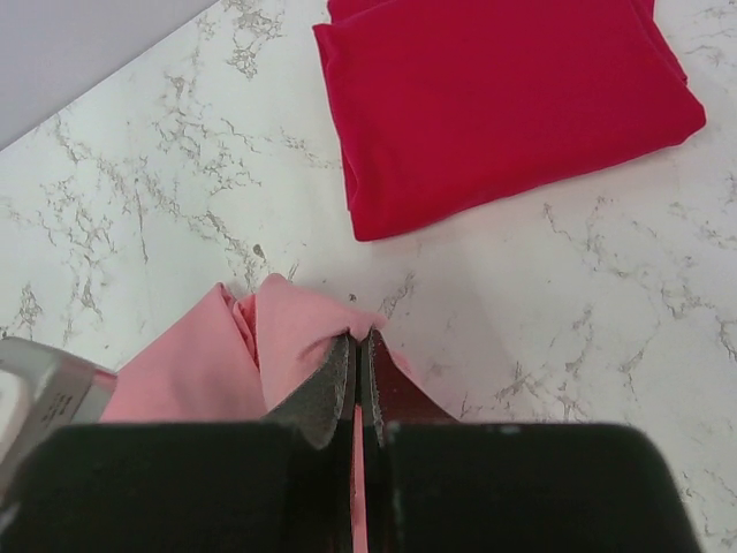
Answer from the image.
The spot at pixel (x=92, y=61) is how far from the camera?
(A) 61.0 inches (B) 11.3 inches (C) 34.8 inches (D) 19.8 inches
D
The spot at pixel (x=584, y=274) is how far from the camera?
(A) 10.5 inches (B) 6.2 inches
A
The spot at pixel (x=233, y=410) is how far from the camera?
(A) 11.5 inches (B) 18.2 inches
A
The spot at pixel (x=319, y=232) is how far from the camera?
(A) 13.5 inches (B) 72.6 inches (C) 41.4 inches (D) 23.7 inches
A
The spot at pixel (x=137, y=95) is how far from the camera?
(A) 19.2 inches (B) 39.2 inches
A
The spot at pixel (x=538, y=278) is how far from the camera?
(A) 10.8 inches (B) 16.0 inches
A
